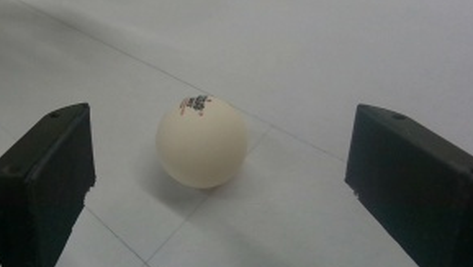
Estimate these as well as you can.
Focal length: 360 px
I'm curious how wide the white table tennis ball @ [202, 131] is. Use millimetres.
Around 37 mm across.

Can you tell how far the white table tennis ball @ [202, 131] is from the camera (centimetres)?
Approximately 13.9 cm.

